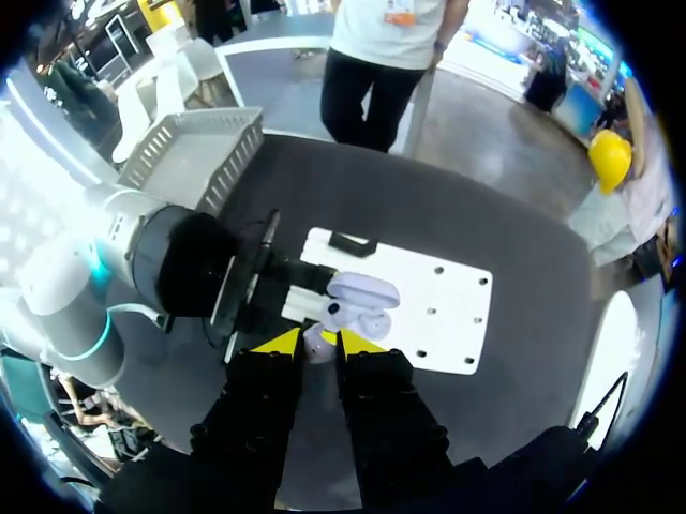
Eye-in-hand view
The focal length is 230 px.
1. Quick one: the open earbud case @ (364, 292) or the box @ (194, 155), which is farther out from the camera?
As for the box @ (194, 155) and the open earbud case @ (364, 292), the farther away is the box.
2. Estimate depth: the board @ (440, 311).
The photo places the board @ (440, 311) at a depth of 28.0 cm.
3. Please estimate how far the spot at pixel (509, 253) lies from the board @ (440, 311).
A straight line from the spot at pixel (509, 253) to the board @ (440, 311) would be 17.5 cm long.
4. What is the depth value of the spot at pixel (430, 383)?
From the look of it, the spot at pixel (430, 383) is 25.2 cm from the camera.
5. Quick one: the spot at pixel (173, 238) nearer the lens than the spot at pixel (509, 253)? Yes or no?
Yes.
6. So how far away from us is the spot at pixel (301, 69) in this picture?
The camera is separated from the spot at pixel (301, 69) by 158.3 cm.
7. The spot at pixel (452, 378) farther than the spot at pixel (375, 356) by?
With the spot at pixel (375, 356) set to zero depth, the spot at pixel (452, 378) sits at 16.4 cm.
